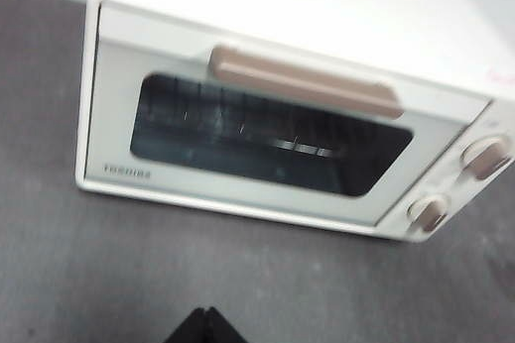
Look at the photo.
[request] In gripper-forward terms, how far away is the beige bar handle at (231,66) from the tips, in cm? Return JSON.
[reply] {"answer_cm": 20.0}
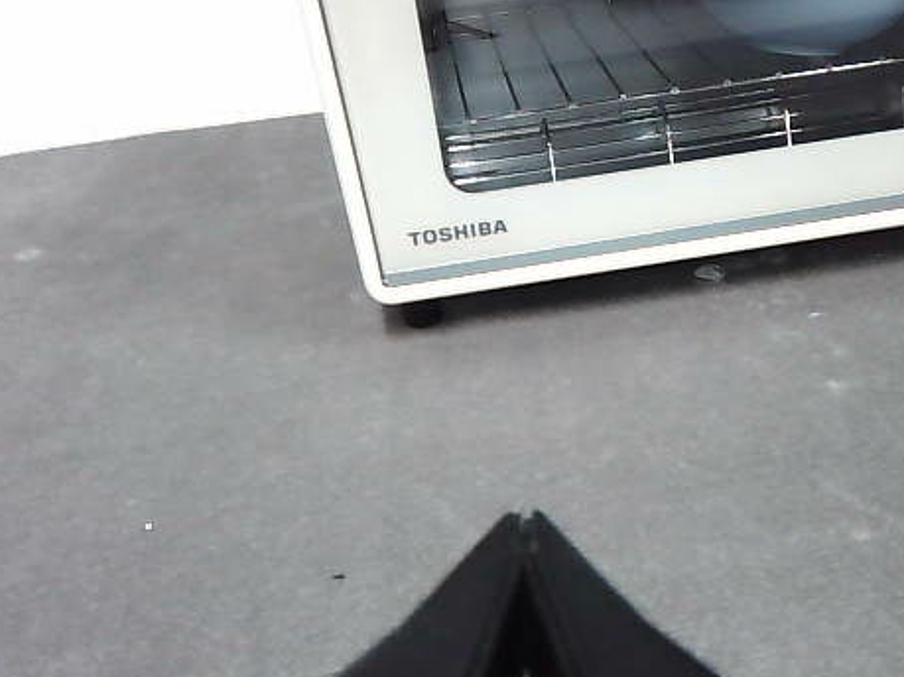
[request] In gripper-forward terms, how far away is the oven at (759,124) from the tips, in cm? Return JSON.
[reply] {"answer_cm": 27.2}
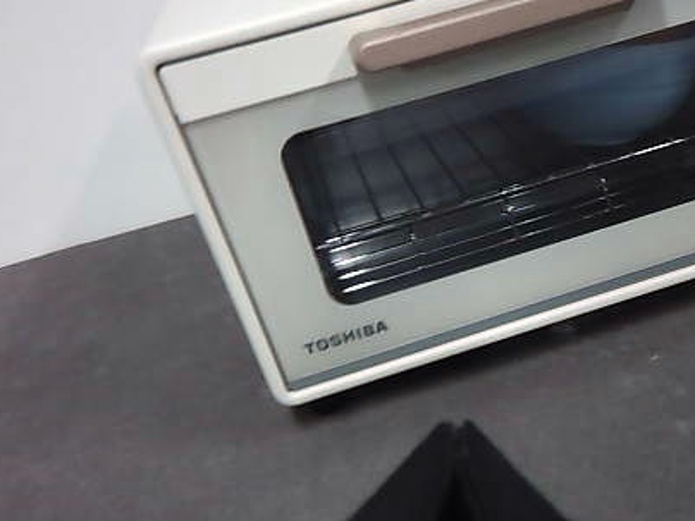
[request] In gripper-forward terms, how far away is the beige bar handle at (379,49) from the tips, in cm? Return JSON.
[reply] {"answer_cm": 21.3}
